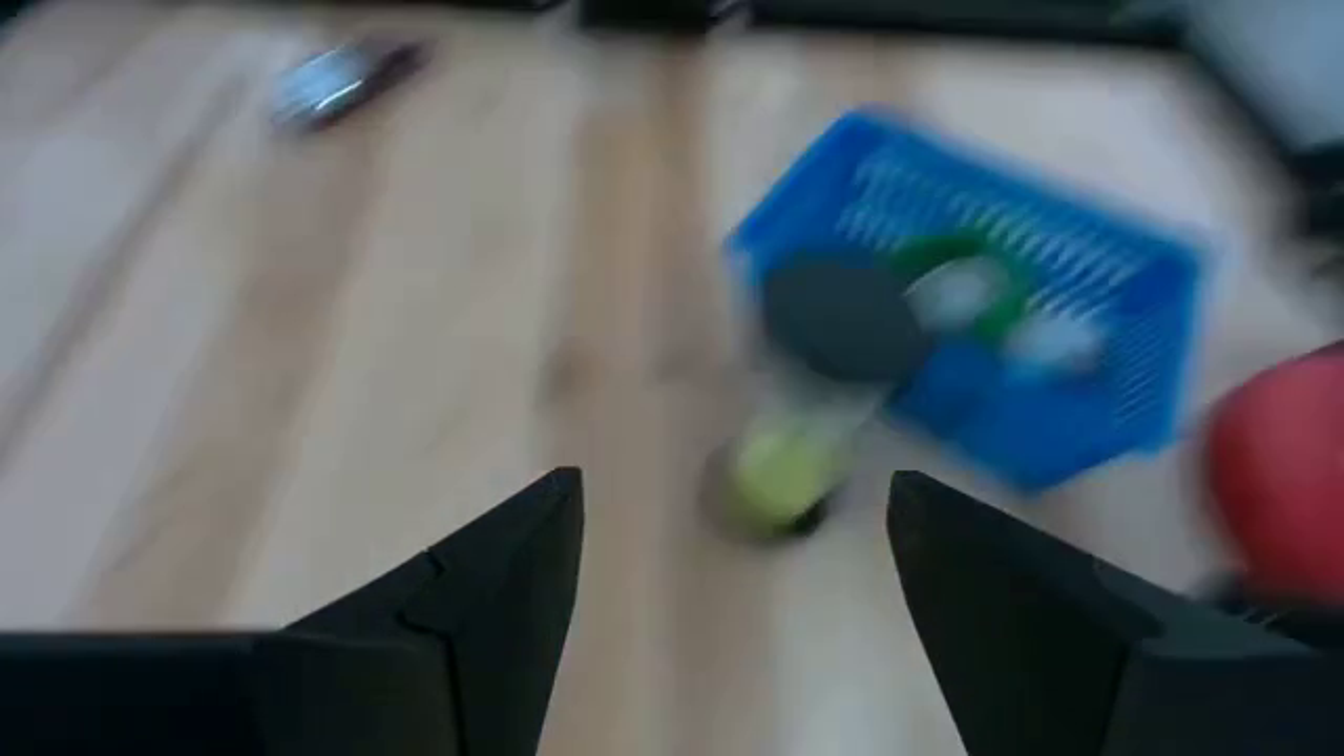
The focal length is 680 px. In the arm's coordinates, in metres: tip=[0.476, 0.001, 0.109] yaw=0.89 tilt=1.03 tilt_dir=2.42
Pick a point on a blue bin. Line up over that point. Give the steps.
Blue bin: pixel (885, 187)
Spot straight below the gripper: (681, 694)
Gap right in the image ≈ 0.090 m
Gap up in the image ≈ 0.205 m
Image right, in the arm's axes = (cos(yaw), sin(yaw)) = (cos(0.89), sin(0.89)) = (0.629, 0.777)
Image up, in the arm's axes = (-sin(yaw), cos(yaw)) = (-0.777, 0.629)
Move = gap right × image right + gap up × image up = 0.090 × (0.629, 0.777) + 0.205 × (-0.777, 0.629) = (-0.103, 0.199) m
New position = tip + move = (0.476, 0.001) + (-0.103, 0.199) = (0.373, 0.200) m
Distance to move = √((-0.103)² + 0.199²) = 0.224 m
Lined up to begin with (within 0.02 m)? 0.224 ≥ 0.02, so no
